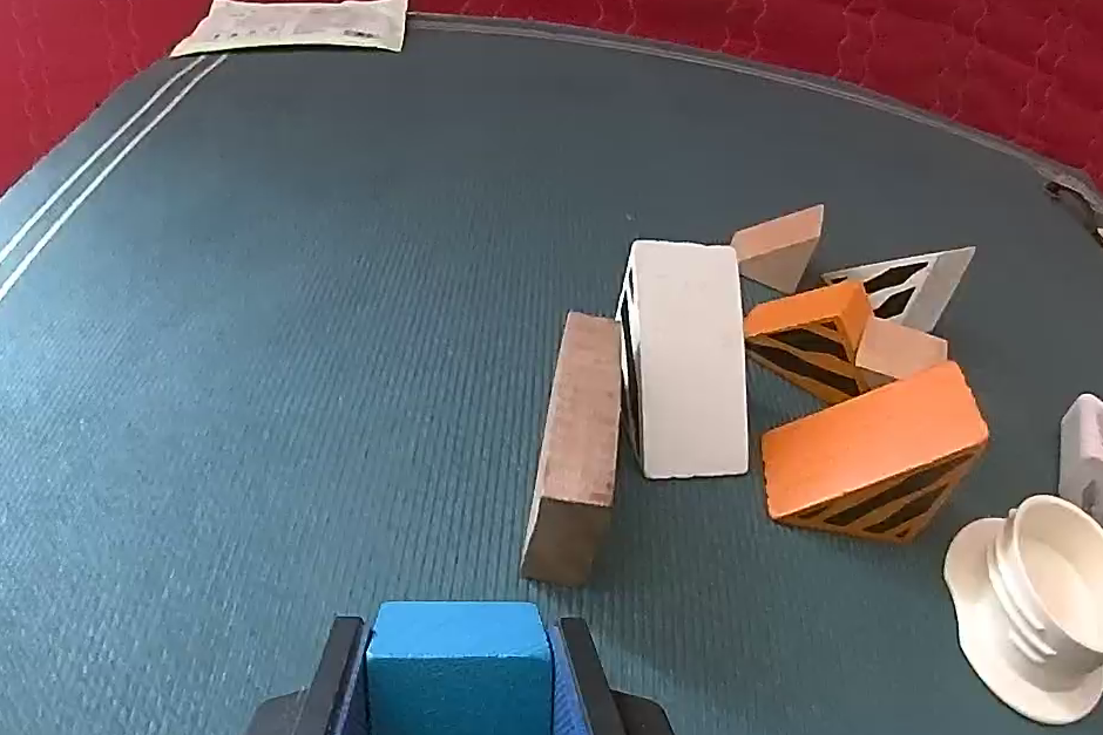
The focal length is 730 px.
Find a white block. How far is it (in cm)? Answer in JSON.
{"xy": [685, 360], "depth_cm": 17.3}
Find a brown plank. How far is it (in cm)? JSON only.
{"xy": [574, 430], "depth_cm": 14.6}
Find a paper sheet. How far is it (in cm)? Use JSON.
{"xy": [298, 22], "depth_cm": 40.5}
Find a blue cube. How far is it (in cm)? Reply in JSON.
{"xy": [457, 700], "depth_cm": 10.8}
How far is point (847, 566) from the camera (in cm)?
16.0
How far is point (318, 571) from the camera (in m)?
0.151
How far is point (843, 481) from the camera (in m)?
0.159
